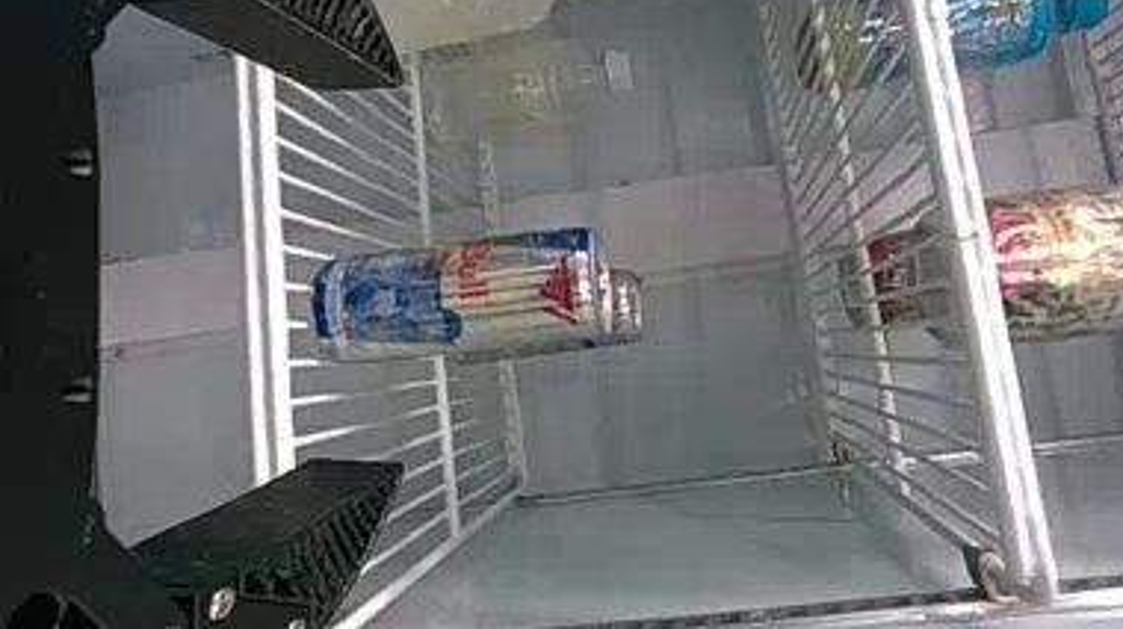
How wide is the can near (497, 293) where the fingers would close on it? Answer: about 49 millimetres
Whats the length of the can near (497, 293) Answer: about 134 millimetres
